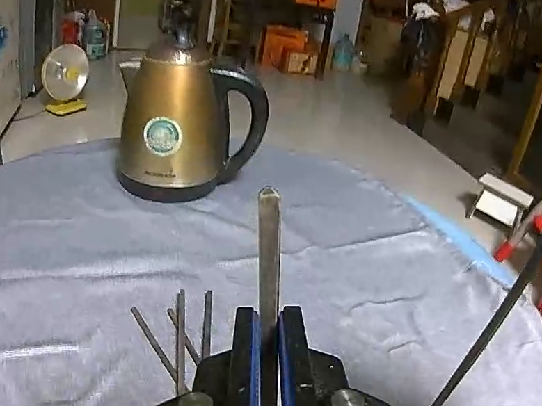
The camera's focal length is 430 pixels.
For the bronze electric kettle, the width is 207 mm.
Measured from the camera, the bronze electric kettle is 564 mm away.
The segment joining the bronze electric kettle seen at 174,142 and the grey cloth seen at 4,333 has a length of 329 mm.
